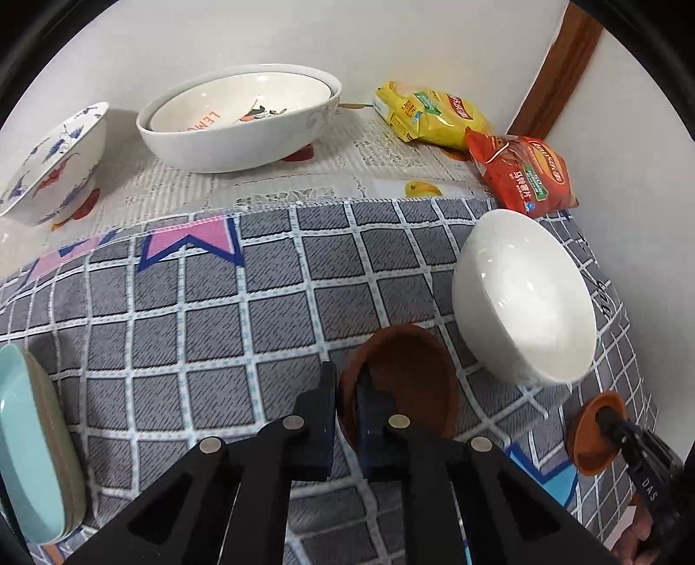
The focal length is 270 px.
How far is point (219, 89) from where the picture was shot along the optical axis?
0.689 ft

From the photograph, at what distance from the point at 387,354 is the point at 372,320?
3.8cm

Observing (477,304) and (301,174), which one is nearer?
(477,304)

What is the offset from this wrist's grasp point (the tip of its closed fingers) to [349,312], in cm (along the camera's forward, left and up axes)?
(3.3, -0.3, 2.9)

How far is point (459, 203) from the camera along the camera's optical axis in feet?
0.725

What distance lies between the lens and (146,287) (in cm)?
14.4

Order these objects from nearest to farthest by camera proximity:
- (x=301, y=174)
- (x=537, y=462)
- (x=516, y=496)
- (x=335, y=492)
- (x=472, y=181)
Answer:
1. (x=516, y=496)
2. (x=335, y=492)
3. (x=537, y=462)
4. (x=301, y=174)
5. (x=472, y=181)

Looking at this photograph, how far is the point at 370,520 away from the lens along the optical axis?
0.353ft

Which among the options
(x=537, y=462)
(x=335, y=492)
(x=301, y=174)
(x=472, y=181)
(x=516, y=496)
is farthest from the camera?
(x=472, y=181)

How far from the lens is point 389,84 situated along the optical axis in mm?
255

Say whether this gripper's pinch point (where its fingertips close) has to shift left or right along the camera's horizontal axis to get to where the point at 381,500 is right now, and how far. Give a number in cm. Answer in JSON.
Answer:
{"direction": "right", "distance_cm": 2.0}

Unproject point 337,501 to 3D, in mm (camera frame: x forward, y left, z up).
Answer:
(108, 3, -101)

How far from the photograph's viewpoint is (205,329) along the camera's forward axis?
144mm

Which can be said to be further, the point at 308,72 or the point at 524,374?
the point at 308,72

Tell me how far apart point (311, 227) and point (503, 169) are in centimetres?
20.2

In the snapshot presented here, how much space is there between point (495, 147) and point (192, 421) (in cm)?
34.4

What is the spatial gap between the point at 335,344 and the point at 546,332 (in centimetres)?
15.6

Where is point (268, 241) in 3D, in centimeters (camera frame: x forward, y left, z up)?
(17.2, 5.1, 4.1)

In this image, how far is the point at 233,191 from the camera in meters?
0.186

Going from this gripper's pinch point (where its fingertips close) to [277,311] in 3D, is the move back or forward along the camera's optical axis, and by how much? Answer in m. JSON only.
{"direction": "forward", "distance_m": 0.026}

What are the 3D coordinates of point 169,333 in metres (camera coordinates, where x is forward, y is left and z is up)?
(0.138, 0.107, -0.019)

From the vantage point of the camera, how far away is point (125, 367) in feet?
0.403

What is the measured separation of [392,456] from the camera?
0.210 ft

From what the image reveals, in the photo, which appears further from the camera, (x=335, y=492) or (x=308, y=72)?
(x=308, y=72)

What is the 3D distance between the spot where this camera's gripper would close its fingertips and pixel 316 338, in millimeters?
31

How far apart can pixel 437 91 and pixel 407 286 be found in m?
0.295

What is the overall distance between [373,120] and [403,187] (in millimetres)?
156
